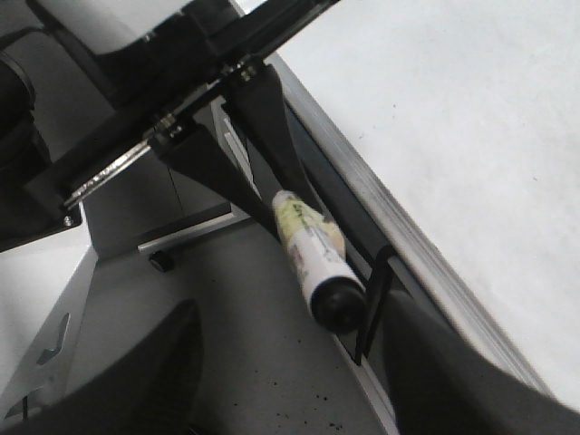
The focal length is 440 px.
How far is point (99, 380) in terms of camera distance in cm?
7.6

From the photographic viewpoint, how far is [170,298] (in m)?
1.332

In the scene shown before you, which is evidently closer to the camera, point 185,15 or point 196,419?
point 185,15

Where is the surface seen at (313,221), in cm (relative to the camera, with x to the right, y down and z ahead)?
(0.7, 0.5, 16.3)

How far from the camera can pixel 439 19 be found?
0.298 meters

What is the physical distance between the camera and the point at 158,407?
8.0cm

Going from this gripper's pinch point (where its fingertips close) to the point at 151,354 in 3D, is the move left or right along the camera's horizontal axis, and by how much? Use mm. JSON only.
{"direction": "left", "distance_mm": 27}

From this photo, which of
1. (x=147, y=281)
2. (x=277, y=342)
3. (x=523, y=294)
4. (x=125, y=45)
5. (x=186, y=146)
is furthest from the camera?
(x=147, y=281)

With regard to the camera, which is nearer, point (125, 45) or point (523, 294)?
point (125, 45)

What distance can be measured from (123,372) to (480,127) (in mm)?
246

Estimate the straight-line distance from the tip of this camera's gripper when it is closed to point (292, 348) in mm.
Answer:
1123

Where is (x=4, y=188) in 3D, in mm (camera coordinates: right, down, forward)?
(-231, -16, 358)

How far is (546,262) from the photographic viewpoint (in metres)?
0.230

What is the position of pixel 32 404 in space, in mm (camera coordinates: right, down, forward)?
(-257, 193, 439)

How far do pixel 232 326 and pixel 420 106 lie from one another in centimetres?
106.6

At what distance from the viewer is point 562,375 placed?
0.712 ft

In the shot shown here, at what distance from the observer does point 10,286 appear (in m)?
0.396

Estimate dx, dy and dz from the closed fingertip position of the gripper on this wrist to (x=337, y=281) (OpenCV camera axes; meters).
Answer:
(0.011, -0.012, 0.003)

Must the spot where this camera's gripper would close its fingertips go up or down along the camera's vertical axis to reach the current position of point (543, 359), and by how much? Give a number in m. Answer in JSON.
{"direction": "down", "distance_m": 0.044}

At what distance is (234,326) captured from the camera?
1249 mm

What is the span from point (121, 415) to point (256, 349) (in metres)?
1.190

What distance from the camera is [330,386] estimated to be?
111.8 centimetres

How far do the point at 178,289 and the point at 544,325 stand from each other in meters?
1.235

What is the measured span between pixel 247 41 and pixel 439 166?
0.155 metres

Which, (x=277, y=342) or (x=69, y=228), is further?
(x=277, y=342)

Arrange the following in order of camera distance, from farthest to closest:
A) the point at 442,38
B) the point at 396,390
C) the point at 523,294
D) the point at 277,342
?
the point at 277,342 → the point at 442,38 → the point at 523,294 → the point at 396,390

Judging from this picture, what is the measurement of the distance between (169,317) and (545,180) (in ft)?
0.705
